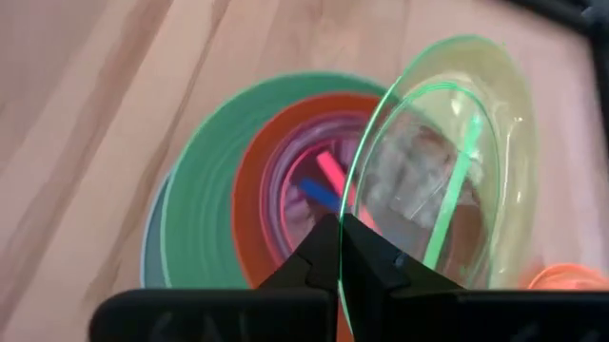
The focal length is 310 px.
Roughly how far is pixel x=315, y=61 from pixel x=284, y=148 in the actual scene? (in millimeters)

Straight line: 132 mm.

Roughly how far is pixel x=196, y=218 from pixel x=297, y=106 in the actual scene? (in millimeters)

Straight line: 112 mm.

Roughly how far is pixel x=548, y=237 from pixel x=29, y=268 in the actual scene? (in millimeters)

Straight line: 460 mm.

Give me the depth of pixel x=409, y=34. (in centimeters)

I'd say 36.8 cm.

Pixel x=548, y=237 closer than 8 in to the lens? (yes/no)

No

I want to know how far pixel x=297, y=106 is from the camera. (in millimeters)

240 mm or so.

